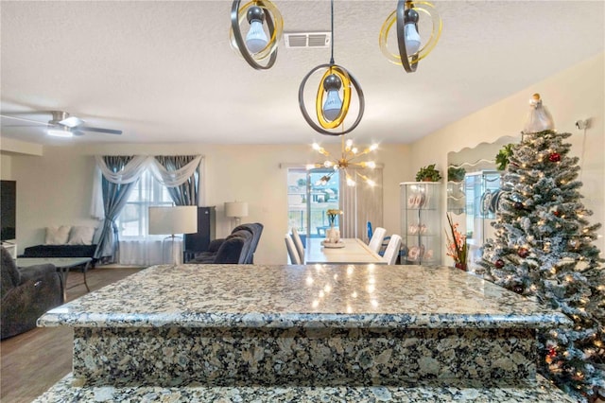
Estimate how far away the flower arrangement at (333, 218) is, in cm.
427.3
